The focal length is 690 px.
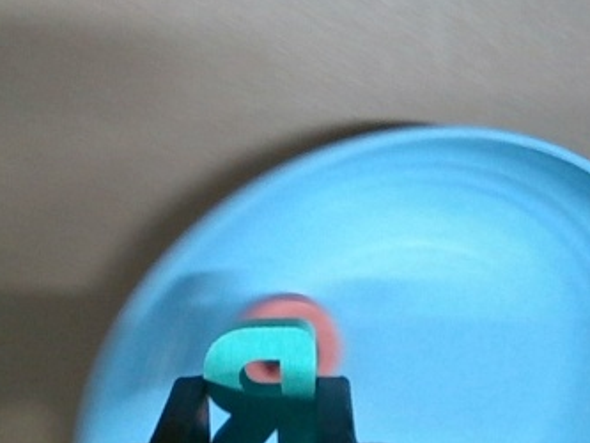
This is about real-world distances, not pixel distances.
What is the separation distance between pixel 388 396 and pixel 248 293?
2.33 inches

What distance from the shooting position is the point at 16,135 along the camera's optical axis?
0.607ft

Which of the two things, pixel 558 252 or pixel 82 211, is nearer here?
pixel 82 211

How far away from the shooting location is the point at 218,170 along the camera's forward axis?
0.20 metres

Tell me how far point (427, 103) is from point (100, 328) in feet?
0.39

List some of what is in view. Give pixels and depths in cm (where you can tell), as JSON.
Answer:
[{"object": "blue plate", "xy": [585, 319], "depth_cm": 23.0}, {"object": "red round letter", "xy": [300, 309]}]

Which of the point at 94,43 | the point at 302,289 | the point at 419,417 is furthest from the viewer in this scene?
the point at 419,417

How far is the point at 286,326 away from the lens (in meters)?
0.15

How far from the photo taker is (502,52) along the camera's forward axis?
0.20 m

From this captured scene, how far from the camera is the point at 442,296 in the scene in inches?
8.59

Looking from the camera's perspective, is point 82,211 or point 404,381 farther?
point 404,381

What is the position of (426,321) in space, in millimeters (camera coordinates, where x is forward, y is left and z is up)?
(219, -41, -31)

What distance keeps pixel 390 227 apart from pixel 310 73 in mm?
52

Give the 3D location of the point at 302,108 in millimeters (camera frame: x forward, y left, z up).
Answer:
(198, -2, 33)

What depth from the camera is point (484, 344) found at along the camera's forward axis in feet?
0.74

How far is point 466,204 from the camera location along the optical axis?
0.21 meters

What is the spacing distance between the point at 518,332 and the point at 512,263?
25 mm

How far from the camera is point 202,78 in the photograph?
0.19 meters
